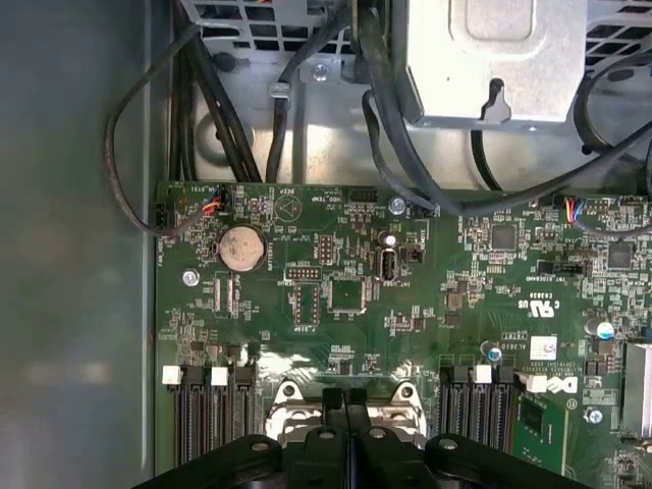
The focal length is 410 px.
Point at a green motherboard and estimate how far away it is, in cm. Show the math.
Pixel: (510, 313)
Endpoints: (156, 326), (645, 343)
Apparent span = sqrt((645 - 156)^2 + (343 - 326)^2) = 489 px
Real span: about 23.5 cm
Depth = focal length * real span / apparent span = 410 * 23.5 / 489 = 19.7 cm
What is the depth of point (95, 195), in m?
0.136
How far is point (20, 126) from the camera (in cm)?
10.0
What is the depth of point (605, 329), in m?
0.186
